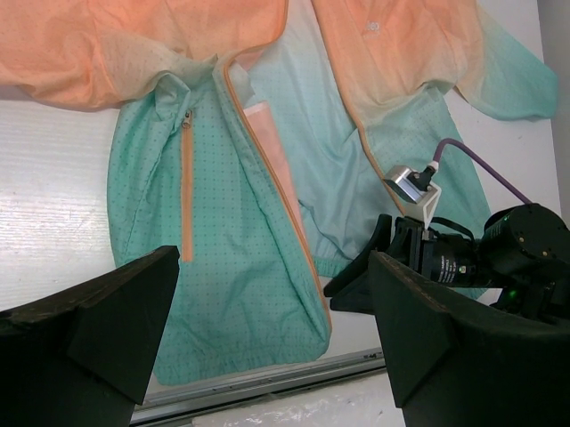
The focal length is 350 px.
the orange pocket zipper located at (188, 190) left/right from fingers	Left 4 inches
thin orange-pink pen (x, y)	Not visible
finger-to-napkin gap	Can't see any napkin
